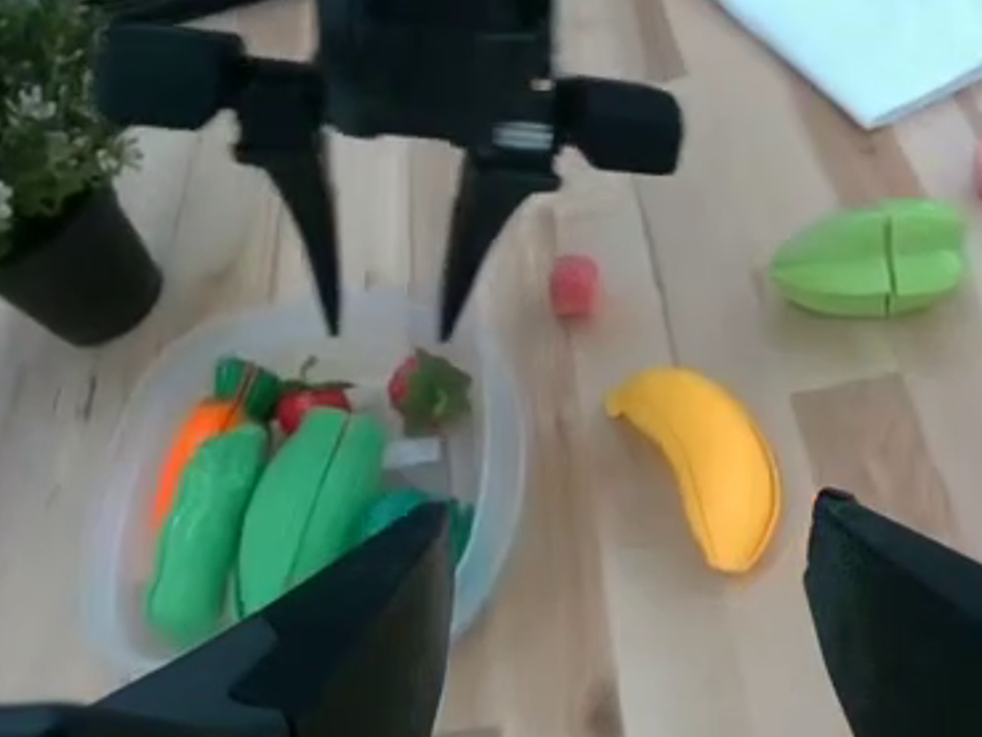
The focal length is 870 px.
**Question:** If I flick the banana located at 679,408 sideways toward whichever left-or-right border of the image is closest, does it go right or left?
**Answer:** Right.

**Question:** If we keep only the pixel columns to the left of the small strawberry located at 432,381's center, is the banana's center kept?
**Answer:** No.

